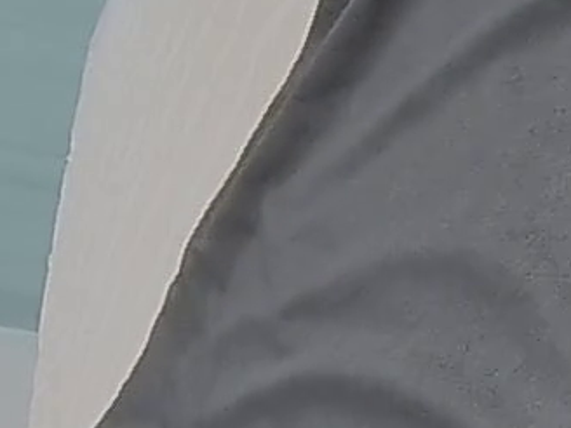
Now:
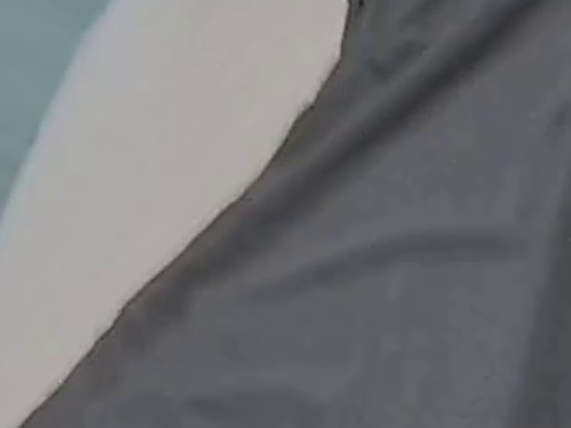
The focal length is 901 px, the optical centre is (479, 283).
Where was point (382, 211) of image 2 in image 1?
[456, 15]
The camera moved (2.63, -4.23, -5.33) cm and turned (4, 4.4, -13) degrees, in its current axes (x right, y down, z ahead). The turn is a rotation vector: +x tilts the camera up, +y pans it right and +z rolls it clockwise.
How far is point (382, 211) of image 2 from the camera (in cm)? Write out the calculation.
In image 1: (456, 15)
Lens distortion: small
Corrected for the turn = (456, 15) rotated by (-4, -4.4, 13) degrees = (441, 75)
Parallax in y = 75 - 211 = -136 px
Pixels from centre = 75 - 283 = -208 px
Depth = (focal length * move down - pixels from centre * move ahead) / parallax = (901 * (-4.23) - (-208) * (-5.33)) / (-136) = (-3811.23 - 1108.64) / (-136) = -4919.87 / (-136) = 36.2 cm
